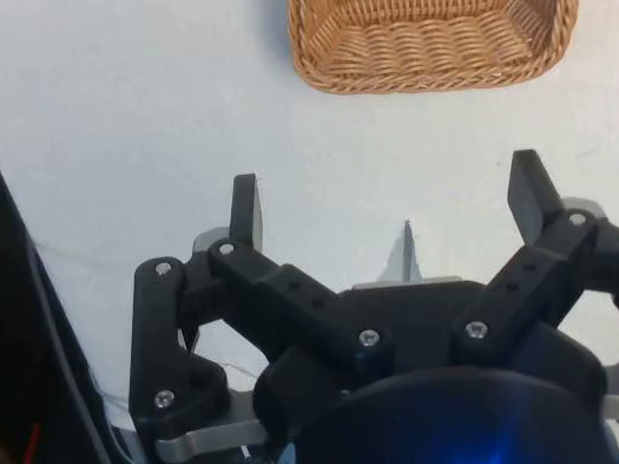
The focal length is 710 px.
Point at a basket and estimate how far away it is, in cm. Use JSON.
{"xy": [367, 37], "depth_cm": 54.1}
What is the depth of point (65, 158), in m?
0.657
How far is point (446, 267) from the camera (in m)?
0.752
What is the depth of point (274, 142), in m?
0.640
